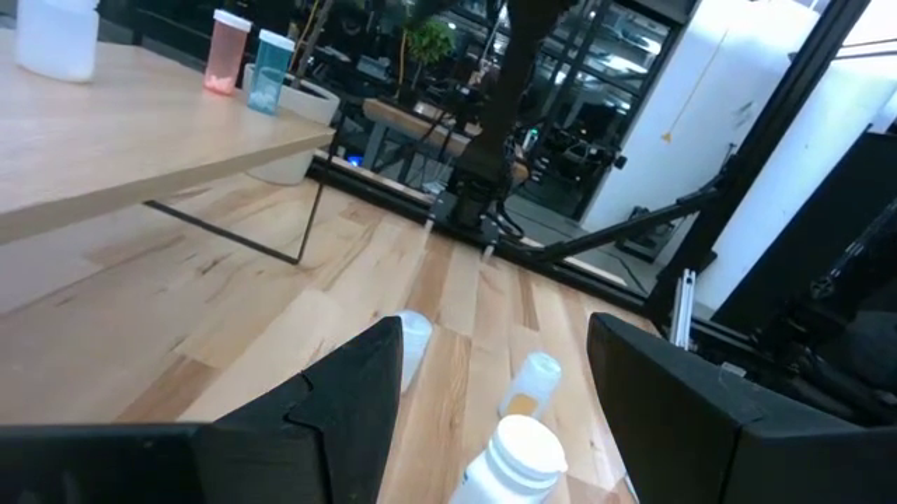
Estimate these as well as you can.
Prompt: In top-left-origin pixel coordinates, is the y of the cap at (x=234, y=21) minus the y of the white bottle at (x=512, y=475) positive or negative?
Response: negative

Prompt: If this photo were mirrored top-to-bottom, would the white bottle at (x=512, y=475) appear on the right or left of the cap at (x=234, y=21)?
Response: right

Prompt: Moving straight from the camera at a steady speed, which of the cap at (x=234, y=21) or the white bottle at (x=512, y=475) would be reached later?
Response: the cap

Prompt: Excluding the object nearer the right edge of the view, which one remains, the white bottle at (x=512, y=475) or the cap at (x=234, y=21)?
Response: the cap

Prompt: If a ripple spread out evenly in all directions from the camera, which object would it pass second, the cap at (x=234, y=21) or the white bottle at (x=512, y=475)?
Response: the cap

Prompt: Scanning this photo from top to bottom, which do you reach first, the white bottle at (x=512, y=475) or the cap at (x=234, y=21)?
Response: the cap

